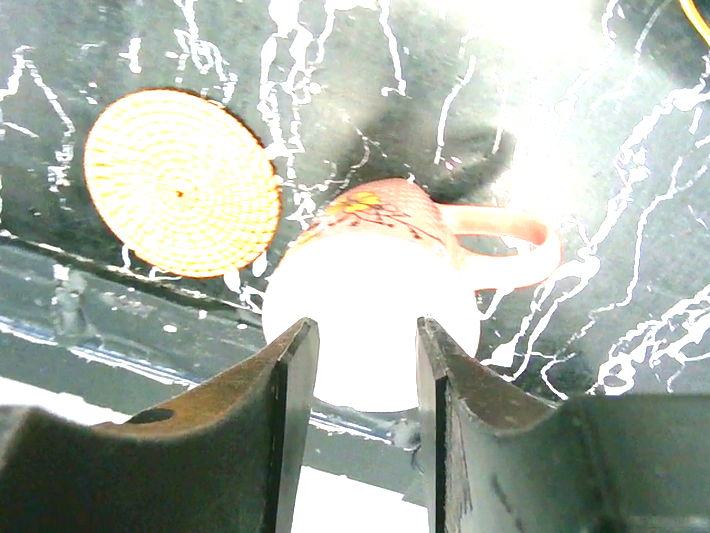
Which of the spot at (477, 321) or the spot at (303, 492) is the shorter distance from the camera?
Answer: The spot at (477, 321).
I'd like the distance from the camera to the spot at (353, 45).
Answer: ~22.9 centimetres.
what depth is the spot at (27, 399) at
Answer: ~38.7 centimetres.
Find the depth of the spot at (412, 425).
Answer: ~35.0 centimetres.
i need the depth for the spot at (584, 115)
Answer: ~22.9 centimetres.
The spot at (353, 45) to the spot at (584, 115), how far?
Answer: ~11.7 centimetres.
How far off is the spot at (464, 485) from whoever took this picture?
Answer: ~6.4 centimetres.
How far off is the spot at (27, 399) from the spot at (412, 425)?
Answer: ~29.8 centimetres.
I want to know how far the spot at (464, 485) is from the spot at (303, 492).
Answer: ~37.6 centimetres.
